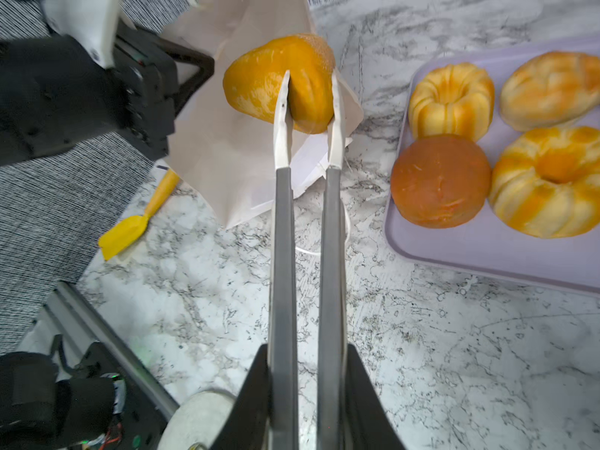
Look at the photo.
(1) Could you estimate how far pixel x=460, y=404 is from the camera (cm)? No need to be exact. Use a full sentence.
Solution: The distance from the camera to pixel x=460, y=404 is 20 centimeters.
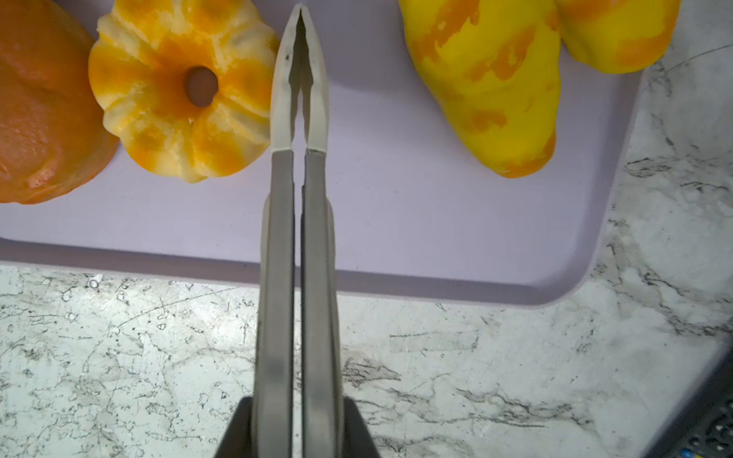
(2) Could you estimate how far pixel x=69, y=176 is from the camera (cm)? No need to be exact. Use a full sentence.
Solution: The distance from the camera to pixel x=69, y=176 is 14 centimeters.
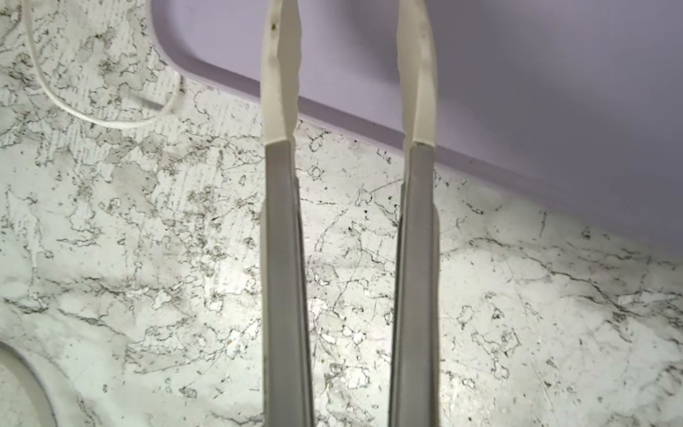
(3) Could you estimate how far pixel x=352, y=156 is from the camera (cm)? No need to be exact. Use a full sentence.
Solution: The distance from the camera to pixel x=352, y=156 is 20 centimeters.
